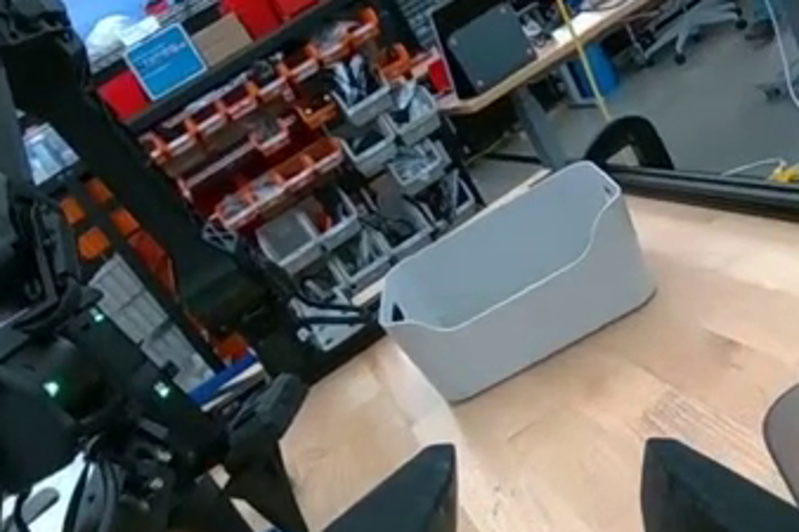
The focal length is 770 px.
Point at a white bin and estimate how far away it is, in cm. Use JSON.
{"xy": [495, 327], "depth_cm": 53.7}
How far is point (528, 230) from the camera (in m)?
0.643
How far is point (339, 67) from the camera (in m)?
2.258
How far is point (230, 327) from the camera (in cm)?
72.6
